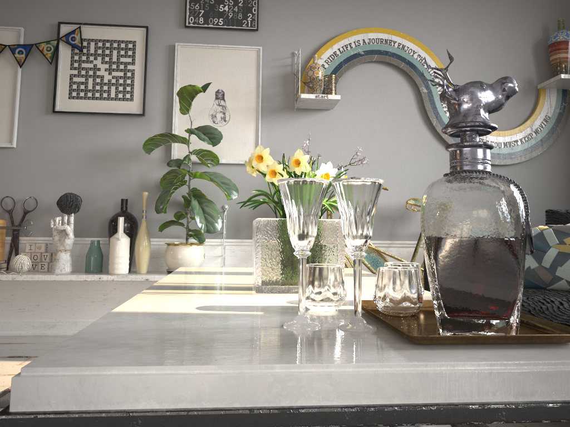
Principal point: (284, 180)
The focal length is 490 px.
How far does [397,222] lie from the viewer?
3.33 m

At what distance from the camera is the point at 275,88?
334cm

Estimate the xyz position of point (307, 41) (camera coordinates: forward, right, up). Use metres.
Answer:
(3.40, 0.16, 0.96)

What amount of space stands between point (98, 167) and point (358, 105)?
178cm

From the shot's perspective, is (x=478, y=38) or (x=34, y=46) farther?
(x=478, y=38)

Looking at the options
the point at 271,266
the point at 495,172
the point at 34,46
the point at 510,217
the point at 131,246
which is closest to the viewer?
the point at 510,217

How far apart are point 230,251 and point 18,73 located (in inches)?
70.1

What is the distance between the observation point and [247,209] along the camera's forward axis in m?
3.25

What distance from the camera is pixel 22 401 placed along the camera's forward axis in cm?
51

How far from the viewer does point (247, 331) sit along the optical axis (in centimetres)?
72

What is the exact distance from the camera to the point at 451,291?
0.68 meters

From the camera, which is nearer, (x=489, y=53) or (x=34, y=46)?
(x=34, y=46)

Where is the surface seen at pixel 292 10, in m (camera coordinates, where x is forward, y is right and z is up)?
(3.41, 0.05, 1.17)

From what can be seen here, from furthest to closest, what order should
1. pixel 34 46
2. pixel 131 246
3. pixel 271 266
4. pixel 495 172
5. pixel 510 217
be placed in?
pixel 495 172
pixel 34 46
pixel 131 246
pixel 271 266
pixel 510 217

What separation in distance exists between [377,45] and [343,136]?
68 cm

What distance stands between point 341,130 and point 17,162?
6.93ft

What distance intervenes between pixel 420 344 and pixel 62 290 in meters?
2.94

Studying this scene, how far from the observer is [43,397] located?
20.0 inches

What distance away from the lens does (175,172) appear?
3.10 metres

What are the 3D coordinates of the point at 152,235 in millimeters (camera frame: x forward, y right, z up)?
(3169, -851, -358)

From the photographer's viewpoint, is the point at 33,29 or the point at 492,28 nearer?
the point at 33,29

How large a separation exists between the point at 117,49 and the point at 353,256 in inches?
116

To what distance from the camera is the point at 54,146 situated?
10.4 ft
